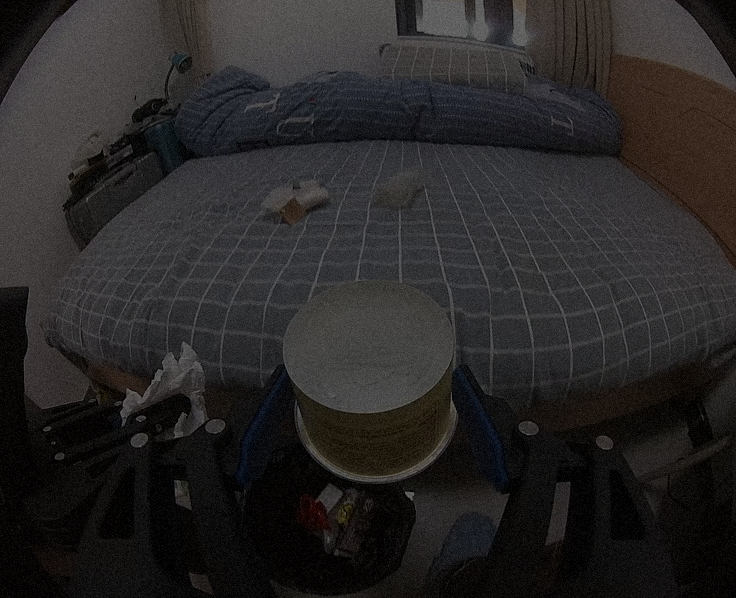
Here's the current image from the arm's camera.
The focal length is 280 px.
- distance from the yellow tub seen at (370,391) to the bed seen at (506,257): 0.314 m.
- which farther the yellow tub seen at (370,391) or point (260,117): Point (260,117).
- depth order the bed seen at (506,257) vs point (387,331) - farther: The bed seen at (506,257).
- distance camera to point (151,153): 0.791 m.
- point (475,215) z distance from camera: 0.424 m.
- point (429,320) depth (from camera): 0.107 m.
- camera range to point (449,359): 0.095 m.
